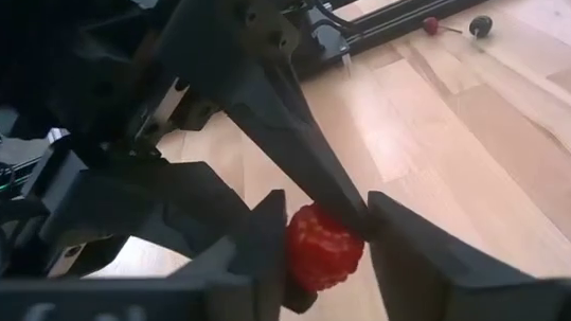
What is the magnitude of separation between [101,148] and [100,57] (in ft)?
0.097

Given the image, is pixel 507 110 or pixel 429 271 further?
pixel 507 110

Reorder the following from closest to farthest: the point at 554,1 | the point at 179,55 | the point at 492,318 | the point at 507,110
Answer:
the point at 492,318, the point at 179,55, the point at 507,110, the point at 554,1

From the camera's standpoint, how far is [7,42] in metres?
0.092

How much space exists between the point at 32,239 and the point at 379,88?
1.278ft

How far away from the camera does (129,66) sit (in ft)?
0.339

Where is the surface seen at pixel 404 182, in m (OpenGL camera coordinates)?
(0.110, -0.020, -0.313)

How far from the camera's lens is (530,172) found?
0.268 m

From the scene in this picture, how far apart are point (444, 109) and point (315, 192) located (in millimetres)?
309

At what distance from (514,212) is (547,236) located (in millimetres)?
27

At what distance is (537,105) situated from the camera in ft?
1.017

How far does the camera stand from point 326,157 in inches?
3.94

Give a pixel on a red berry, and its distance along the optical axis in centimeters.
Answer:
(323, 248), 9.4 centimeters

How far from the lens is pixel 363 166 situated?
347mm

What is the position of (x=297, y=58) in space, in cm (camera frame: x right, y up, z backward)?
(1.7, 14.8, -49.6)

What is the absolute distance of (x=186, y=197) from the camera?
113 millimetres

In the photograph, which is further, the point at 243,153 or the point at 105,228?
the point at 243,153

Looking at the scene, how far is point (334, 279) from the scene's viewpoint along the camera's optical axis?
9.6cm
